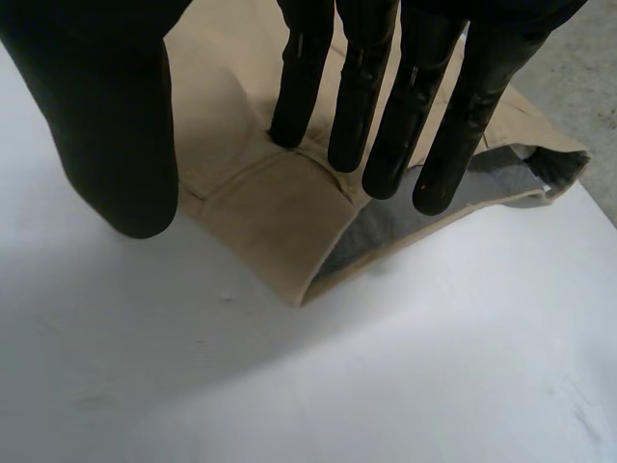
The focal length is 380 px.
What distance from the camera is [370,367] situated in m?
0.136

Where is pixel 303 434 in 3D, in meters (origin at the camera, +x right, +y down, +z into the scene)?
(-0.001, 0.060, 0.111)

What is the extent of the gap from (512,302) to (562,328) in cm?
5.0

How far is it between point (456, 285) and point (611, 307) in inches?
8.15

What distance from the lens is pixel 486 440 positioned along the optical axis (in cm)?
14.8

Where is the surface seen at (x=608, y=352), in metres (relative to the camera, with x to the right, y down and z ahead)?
(0.204, 0.083, 0.253)

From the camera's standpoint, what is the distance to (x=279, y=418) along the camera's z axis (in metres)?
0.109

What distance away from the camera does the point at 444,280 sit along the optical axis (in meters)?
0.190

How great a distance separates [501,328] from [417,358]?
0.072m

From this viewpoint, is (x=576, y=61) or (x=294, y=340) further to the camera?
(x=576, y=61)

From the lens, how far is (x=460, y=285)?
19.5 cm

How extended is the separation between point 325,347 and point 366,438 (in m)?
0.031

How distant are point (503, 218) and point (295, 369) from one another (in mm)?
214

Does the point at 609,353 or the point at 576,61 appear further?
the point at 576,61

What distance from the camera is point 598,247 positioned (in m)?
0.371

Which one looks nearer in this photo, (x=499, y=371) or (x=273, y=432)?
(x=273, y=432)

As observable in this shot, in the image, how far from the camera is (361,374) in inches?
5.21

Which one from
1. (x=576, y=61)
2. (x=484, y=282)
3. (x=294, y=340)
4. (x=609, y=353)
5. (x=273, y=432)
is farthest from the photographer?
(x=576, y=61)

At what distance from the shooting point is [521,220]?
288mm

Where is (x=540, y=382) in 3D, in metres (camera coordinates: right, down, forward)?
(0.118, 0.078, 0.189)

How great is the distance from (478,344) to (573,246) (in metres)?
0.217

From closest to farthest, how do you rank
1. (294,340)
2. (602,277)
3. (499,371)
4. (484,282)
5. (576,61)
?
(294,340) < (499,371) < (484,282) < (602,277) < (576,61)

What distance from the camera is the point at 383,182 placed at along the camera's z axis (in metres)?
0.128
